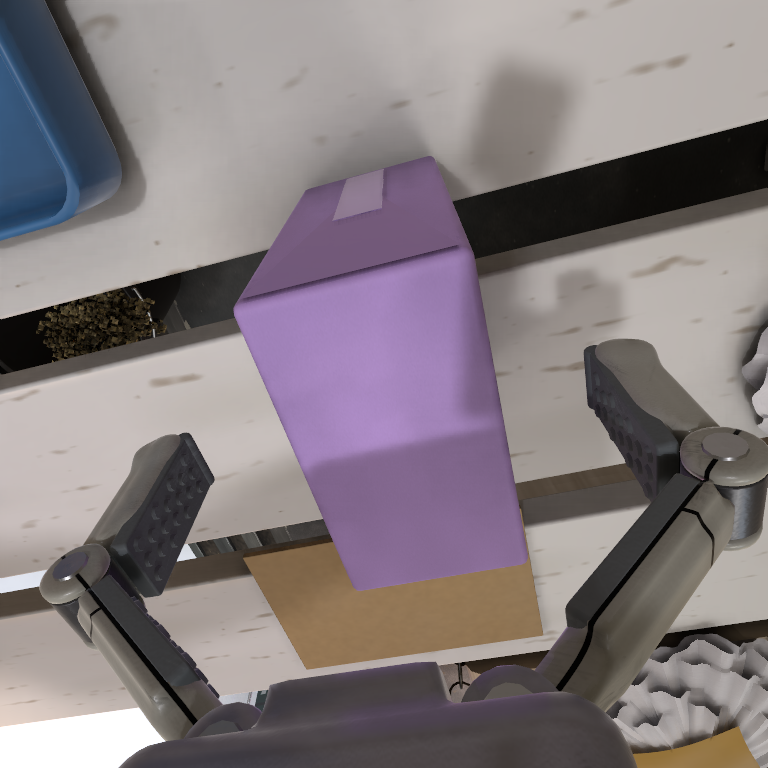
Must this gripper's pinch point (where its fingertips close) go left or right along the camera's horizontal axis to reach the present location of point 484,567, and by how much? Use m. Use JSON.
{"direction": "right", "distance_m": 0.024}

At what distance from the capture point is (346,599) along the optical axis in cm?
29.0

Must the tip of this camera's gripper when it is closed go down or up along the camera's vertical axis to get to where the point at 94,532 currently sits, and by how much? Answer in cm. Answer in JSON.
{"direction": "down", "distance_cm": 2.2}

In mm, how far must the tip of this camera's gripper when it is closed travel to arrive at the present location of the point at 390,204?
50

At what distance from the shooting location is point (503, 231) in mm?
940

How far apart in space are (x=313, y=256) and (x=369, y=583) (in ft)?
0.267

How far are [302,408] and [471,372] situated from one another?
0.113ft

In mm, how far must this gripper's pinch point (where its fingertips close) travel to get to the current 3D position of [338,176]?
94

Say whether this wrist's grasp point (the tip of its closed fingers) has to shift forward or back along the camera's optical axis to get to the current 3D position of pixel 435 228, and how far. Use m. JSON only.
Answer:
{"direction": "back", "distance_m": 0.022}

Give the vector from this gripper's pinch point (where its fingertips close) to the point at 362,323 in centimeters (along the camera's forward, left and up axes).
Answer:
(-2.9, 0.4, 1.8)

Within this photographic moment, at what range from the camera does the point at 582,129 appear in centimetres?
17.4

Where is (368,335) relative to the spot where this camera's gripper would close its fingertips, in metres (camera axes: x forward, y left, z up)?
(-0.028, 0.003, 0.016)

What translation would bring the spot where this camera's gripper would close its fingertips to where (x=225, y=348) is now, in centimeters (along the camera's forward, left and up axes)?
(8.7, 6.3, 2.1)

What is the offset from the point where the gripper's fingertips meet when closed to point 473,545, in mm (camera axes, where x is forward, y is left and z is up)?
(1, -21, -31)

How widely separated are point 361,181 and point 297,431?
87 millimetres

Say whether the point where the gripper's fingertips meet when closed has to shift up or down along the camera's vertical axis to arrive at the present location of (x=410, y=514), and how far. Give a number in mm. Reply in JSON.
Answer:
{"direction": "down", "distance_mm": 23}

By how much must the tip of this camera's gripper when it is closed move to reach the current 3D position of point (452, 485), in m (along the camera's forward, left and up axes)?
(-0.009, -0.015, -0.015)

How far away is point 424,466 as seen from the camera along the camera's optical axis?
0.385 ft

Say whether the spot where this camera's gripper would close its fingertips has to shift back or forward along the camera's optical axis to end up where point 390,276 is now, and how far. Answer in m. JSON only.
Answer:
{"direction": "back", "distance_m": 0.034}

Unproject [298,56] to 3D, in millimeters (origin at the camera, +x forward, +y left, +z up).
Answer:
(164, 26, 99)
